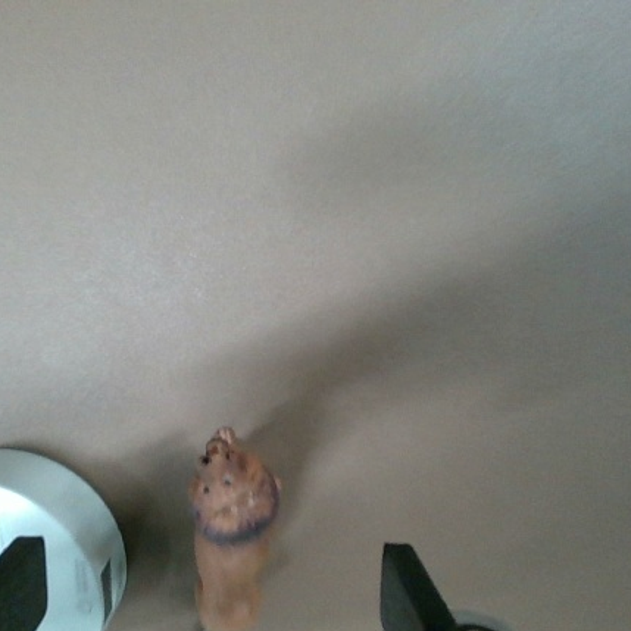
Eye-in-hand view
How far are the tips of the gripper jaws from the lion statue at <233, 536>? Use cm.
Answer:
~3.6 centimeters.
